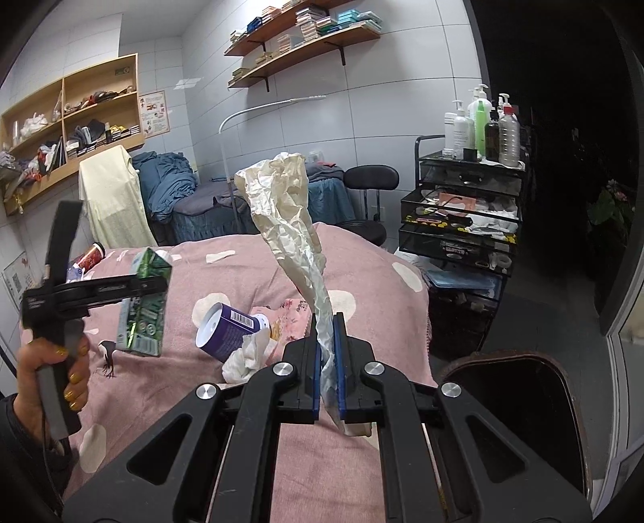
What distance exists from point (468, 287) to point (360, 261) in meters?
0.428

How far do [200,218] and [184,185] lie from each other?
2.398 feet

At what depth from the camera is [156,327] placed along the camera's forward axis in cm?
21.1

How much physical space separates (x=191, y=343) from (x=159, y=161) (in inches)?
101.93

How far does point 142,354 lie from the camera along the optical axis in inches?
7.42

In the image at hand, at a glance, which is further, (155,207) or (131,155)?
(131,155)

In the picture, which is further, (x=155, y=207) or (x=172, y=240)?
(x=172, y=240)

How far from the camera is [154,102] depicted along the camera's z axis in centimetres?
197.7

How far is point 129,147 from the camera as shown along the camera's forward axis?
1.334 m

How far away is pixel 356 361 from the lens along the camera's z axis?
81 mm

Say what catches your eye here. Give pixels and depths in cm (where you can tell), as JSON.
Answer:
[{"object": "purple cup", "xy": [229, 329], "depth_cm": 25.0}, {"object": "white tissue", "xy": [245, 357], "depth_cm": 23.3}, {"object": "pink wrapper", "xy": [290, 322], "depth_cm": 26.7}, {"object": "red can", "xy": [91, 257]}, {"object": "dark bin", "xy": [519, 402]}, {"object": "black chair", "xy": [370, 177], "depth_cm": 122.2}]

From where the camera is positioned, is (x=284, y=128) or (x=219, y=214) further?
(x=284, y=128)

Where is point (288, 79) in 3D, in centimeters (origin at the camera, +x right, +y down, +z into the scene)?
(-25.7, -122.1, 133.3)

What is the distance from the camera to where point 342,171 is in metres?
1.322

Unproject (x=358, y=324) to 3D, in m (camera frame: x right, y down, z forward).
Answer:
(0.035, 0.071, 0.268)

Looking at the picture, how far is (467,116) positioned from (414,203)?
0.406 metres

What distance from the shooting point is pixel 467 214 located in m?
0.534

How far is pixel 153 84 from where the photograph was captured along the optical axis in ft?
6.096
